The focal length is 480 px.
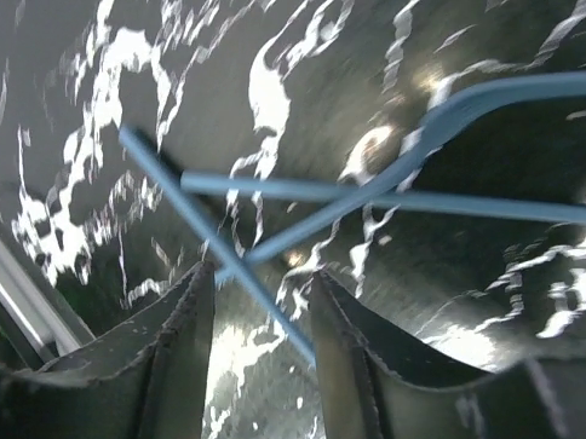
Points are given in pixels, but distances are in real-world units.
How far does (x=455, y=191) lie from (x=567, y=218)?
0.033m

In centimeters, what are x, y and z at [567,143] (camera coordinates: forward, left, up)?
(14.4, -8.1, 2.3)

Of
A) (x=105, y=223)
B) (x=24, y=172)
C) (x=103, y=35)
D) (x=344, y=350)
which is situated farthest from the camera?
(x=24, y=172)

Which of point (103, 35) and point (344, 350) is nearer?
point (344, 350)

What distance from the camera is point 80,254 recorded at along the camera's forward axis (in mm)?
261

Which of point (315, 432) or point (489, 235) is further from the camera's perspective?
point (315, 432)

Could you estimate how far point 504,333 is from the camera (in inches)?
6.35

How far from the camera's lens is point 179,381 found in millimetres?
92

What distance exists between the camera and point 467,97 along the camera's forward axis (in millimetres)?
150

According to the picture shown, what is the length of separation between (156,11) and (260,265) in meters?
0.123

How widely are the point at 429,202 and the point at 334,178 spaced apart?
0.036 m

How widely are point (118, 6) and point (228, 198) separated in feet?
0.353

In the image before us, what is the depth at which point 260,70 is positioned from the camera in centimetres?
18.8

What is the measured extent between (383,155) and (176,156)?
97mm

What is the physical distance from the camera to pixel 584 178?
14.4cm

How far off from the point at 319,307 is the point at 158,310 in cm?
4.3

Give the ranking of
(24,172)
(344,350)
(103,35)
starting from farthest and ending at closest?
1. (24,172)
2. (103,35)
3. (344,350)

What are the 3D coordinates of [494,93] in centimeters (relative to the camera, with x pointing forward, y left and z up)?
(14.7, -6.1, 3.8)

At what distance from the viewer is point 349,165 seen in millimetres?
177

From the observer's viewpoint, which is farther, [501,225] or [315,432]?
[315,432]

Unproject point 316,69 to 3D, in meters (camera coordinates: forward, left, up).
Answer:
(0.177, -0.009, 0.056)

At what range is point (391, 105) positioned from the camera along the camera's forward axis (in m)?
0.166

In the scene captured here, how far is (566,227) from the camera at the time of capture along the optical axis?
148mm
